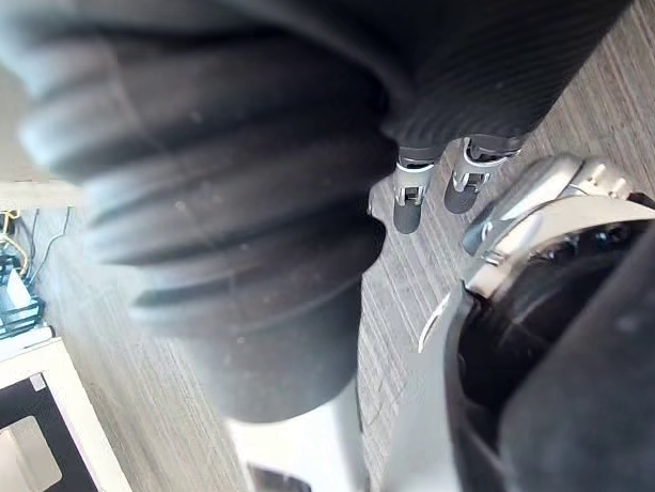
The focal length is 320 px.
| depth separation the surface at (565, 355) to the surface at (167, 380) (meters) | 0.964 |
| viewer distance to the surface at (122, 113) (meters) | 0.046 |
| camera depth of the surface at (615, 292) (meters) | 0.100 |
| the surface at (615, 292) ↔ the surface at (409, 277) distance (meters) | 0.545 |
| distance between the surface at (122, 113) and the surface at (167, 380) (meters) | 1.237 |
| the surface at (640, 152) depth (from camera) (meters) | 0.469 |
